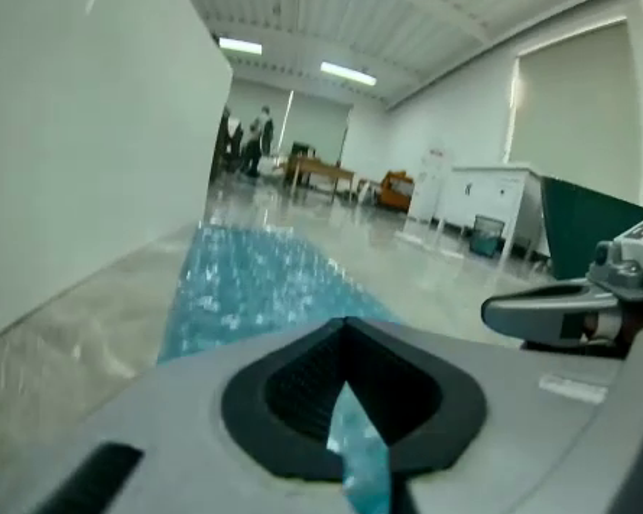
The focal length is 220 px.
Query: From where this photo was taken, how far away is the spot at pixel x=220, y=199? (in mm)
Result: 1254 mm
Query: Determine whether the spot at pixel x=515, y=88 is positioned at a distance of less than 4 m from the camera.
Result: yes
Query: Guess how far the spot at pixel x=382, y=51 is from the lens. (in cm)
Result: 282.0 cm
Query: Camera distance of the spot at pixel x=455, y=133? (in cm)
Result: 271.5 cm
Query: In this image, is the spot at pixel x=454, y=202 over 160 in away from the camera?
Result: no
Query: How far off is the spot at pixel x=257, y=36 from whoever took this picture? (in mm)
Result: 2964 mm
